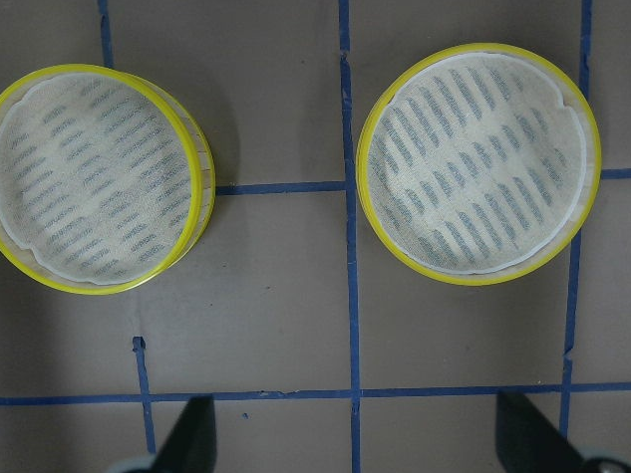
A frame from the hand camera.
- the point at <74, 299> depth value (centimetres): 51.8
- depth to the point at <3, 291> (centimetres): 51.8
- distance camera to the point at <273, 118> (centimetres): 47.7
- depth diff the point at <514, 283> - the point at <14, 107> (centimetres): 8.3
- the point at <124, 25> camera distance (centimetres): 46.5
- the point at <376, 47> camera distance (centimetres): 46.3
